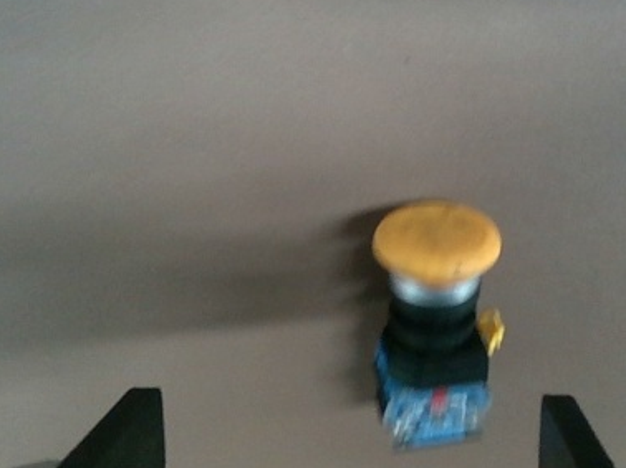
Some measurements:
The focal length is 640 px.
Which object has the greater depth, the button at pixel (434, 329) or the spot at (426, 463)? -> the spot at (426, 463)
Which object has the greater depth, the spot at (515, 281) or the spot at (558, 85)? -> the spot at (515, 281)
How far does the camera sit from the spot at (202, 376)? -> 23.4 cm
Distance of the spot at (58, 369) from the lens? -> 22.8 cm
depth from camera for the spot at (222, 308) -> 22.2 cm
